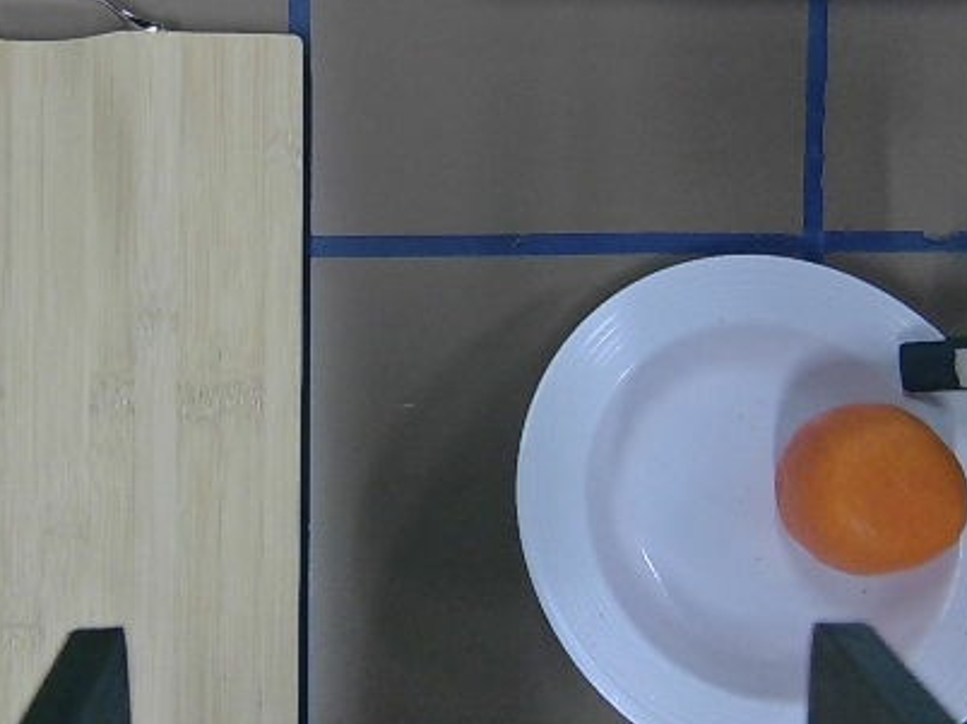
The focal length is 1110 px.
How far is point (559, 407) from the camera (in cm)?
50.4
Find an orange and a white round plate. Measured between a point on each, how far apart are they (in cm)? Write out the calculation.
Orange: pixel (871, 484), depth ≈ 47.7 cm
White round plate: pixel (679, 592), depth ≈ 51.4 cm
Gap across the image ≈ 9.3 cm
Depth gap = 51.4 - 47.7 = 3.7 cm
Total distance = √(gap across the image² + depth gap²) = √(9.3² + 3.7²) = 10.0 cm
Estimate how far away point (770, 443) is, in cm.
52.6
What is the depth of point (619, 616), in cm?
50.2
